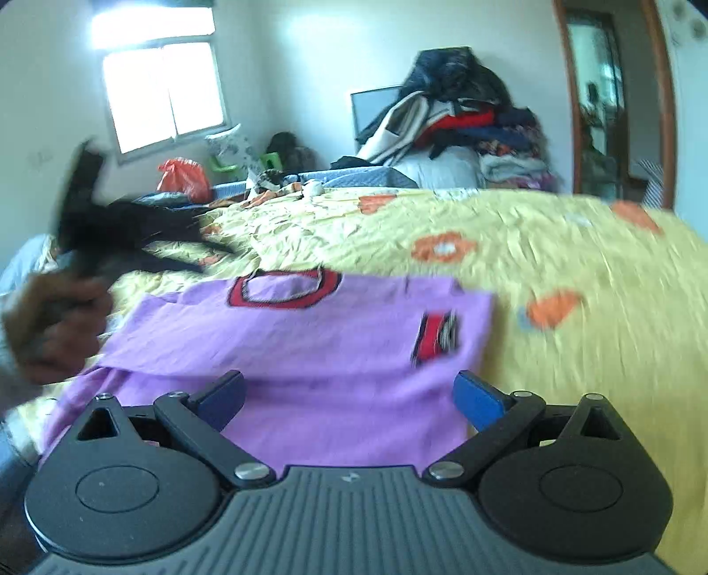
Operator: Range to the red-and-black cuff located at (436, 339) in meters? Answer in JSON.
Robot: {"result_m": 0.28}
Operator: What distance is there between pixel (370, 86) and the red-and-black cuff located at (436, 339) in meters? Answer in JSON.
Robot: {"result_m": 2.69}
Operator: Would you say the bedspread located at (576, 266) or the dark garment located at (450, 75) is farther from the camera? Answer in JSON.
Robot: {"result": "dark garment"}
Operator: Give the depth of pixel (370, 86) relative to the camera. Answer in meters. Answer in JSON.
Robot: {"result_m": 2.32}
Operator: What is the distance between pixel (316, 350) and the bedspread located at (576, 266), measured point to point in meters? Answer in JSON.
Robot: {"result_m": 0.34}
Operator: Quick one: pixel (470, 177) or pixel (316, 350), which is farther out from the camera? Answer in JSON.
Robot: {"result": "pixel (470, 177)"}
